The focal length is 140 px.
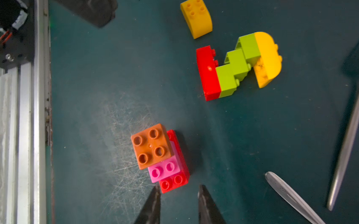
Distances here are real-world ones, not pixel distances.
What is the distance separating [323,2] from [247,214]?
0.311 m

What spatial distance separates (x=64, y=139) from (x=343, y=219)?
39.2cm

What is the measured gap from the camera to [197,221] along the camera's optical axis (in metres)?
0.183

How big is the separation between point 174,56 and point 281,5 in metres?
0.185

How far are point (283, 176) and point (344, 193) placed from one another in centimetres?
6.5

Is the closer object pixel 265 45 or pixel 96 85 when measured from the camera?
pixel 265 45

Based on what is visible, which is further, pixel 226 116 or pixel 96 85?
pixel 96 85

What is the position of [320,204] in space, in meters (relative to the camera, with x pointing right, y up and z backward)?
(0.168, -0.104, -0.173)

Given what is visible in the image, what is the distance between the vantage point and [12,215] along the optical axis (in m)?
0.211

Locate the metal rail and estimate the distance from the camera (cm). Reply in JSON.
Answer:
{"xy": [24, 121], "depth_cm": 24.4}

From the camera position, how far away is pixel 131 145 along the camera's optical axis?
0.702 feet

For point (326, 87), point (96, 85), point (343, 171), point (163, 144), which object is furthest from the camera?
point (96, 85)

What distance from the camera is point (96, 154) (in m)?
0.218

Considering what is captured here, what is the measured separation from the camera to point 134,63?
0.243 m

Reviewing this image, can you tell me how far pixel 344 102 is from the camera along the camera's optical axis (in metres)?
0.194

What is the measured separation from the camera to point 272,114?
20.1 cm

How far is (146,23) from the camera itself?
0.258m

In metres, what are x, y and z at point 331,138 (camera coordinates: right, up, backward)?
(0.193, -0.032, -0.187)
